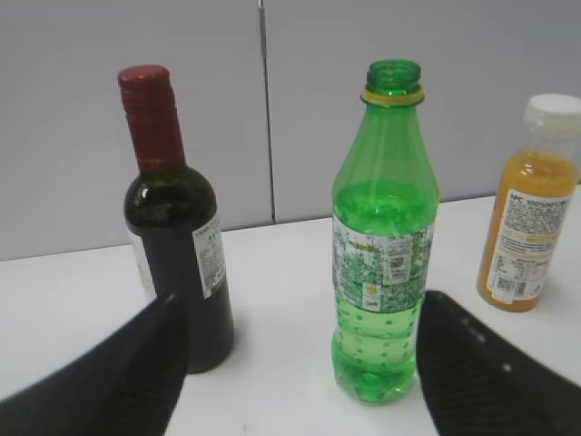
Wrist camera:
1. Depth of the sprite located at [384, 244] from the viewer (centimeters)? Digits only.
23.6
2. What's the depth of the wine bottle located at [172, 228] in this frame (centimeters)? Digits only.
27.0
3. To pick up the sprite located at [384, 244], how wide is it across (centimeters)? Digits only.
5.4
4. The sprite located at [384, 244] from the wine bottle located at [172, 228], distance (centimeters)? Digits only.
12.6
